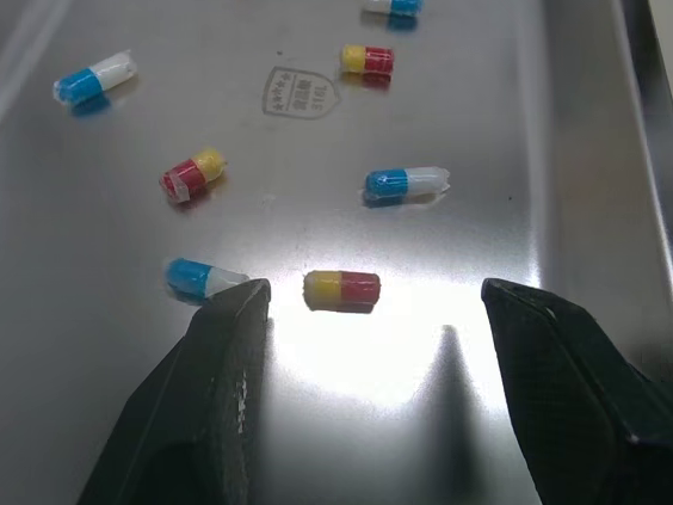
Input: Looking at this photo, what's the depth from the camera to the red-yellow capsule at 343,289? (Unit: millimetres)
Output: about 112 millimetres
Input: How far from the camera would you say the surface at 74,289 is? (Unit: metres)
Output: about 0.109 metres
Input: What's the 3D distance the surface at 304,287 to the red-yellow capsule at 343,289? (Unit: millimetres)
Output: about 9 millimetres
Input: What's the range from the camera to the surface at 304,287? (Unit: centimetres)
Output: about 11.3 centimetres
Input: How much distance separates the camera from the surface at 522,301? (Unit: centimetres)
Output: about 9.2 centimetres
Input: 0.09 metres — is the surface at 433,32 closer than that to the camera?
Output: no
